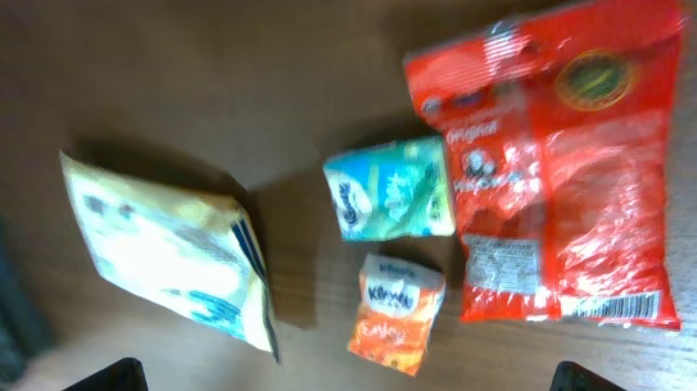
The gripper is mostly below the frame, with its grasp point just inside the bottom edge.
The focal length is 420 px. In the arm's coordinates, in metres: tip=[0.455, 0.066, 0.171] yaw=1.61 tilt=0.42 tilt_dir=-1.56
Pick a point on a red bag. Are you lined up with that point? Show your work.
Red bag: pixel (543, 94)
Spot straight below the gripper: (464, 192)
Gap right in the picture ≈ 0.029 m
Gap up in the picture ≈ 0.051 m
Picture right, in the arm's axes = (cos(yaw), sin(yaw)) = (cos(1.61), sin(1.61)) = (-0.039, 0.999)
Picture up, in the arm's axes = (-sin(yaw), cos(yaw)) = (-0.999, -0.039)
Move = gap right × picture right + gap up × picture up = 0.029 × (-0.039, 0.999) + 0.051 × (-0.999, -0.039) = (-0.052, 0.027) m
Goal = tip + move = (0.455, 0.066) + (-0.052, 0.027) = (0.403, 0.093) m
Length of the move = √((-0.052)² + 0.027²) = 0.059 m
Lined up (within 0.02 m)? 0.059 ≥ 0.02, so no
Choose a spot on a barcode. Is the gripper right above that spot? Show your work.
Barcode: pixel (630, 307)
Spot straight below the gripper: (464, 192)
Gap right in the picture ≈ 0.087 m
Gap up in the picture ≈ -0.047 m
Picture right, in the arm's axes = (cos(yaw), sin(yaw)) = (cos(1.61), sin(1.61)) = (-0.039, 0.999)
Picture up, in the arm's axes = (-sin(yaw), cos(yaw)) = (-0.999, -0.039)
Move = gap right × picture right + gap up × picture up = 0.087 × (-0.039, 0.999) + (-0.047) × (-0.999, -0.039) = (0.044, 0.089) m
Goal = tip + move = (0.455, 0.066) + (0.044, 0.089) = (0.499, 0.155) m
Length of the move = √(0.044² + 0.089²) = 0.099 m
Lined up (within 0.02 m)? 0.099 ≥ 0.02, so no
